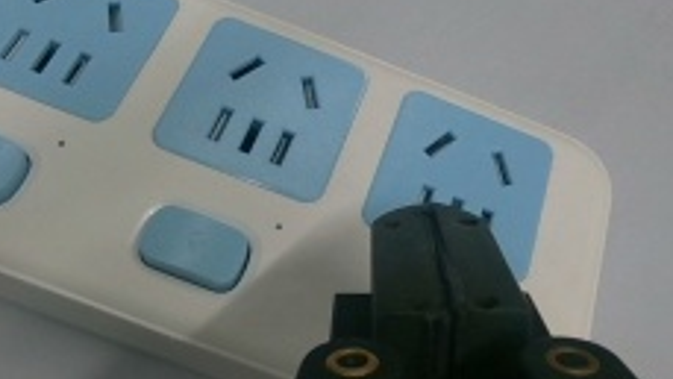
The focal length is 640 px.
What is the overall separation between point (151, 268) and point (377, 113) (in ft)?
0.18

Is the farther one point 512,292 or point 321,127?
point 321,127

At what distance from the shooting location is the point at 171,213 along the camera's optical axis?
0.12 metres

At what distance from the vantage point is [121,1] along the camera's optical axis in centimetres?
13.4

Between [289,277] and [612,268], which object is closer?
[289,277]

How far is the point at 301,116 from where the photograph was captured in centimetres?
12.8

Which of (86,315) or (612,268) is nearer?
(86,315)

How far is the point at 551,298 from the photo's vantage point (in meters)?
0.12

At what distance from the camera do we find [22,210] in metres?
0.11

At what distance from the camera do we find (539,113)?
17.5cm

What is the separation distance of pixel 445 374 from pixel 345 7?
12.7 cm

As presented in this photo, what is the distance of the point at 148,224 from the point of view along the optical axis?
114 mm

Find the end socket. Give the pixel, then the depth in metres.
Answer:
[462,177], 0.128 metres

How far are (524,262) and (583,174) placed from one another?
0.03 m

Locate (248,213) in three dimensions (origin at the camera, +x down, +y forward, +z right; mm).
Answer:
(4, 118, -16)

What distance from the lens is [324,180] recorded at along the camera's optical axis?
0.12m

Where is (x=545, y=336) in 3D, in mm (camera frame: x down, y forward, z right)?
(19, 82, 27)

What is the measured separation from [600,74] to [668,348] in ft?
0.26
